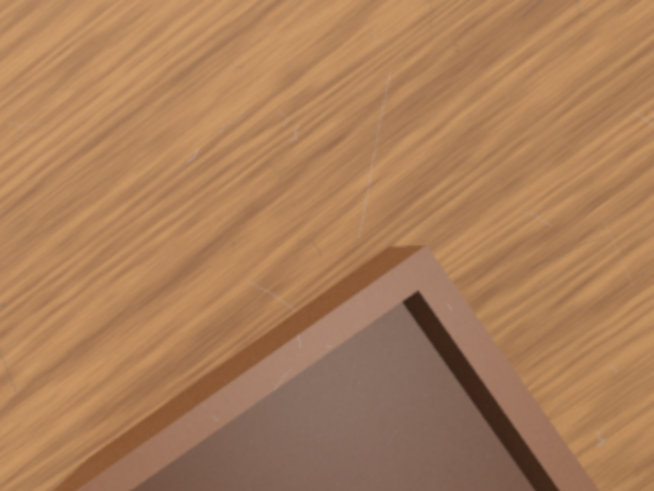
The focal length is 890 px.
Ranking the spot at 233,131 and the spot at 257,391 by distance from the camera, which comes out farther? the spot at 233,131
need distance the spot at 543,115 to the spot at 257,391 107 millimeters
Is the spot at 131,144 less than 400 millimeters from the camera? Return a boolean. true
